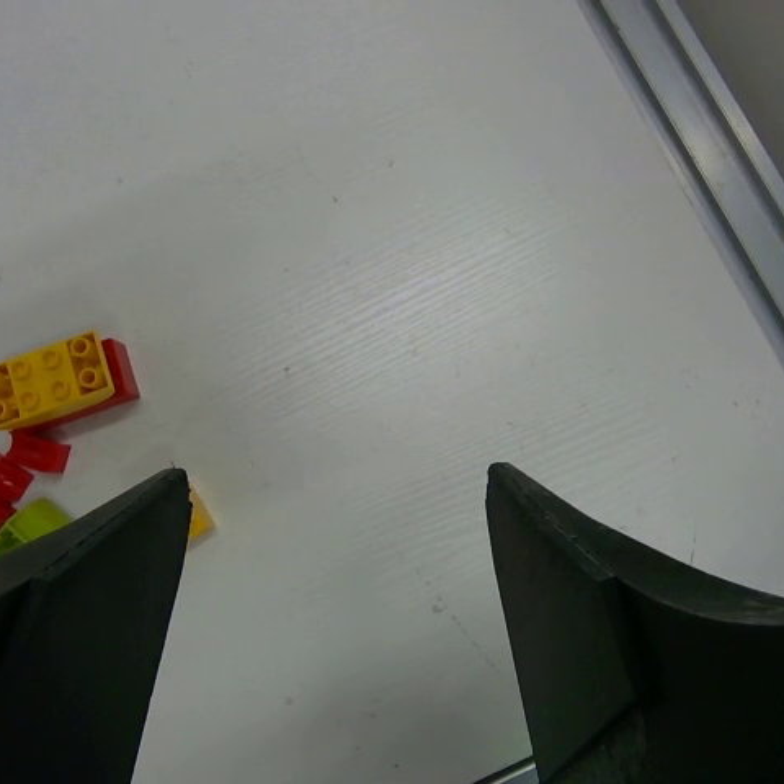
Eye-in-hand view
* **TCP lateral offset to the metal rail seen at (732, 180):** Right 8.6 in
* **remaining stroke from fingertips to the metal rail seen at (732, 180):** 9.6 in
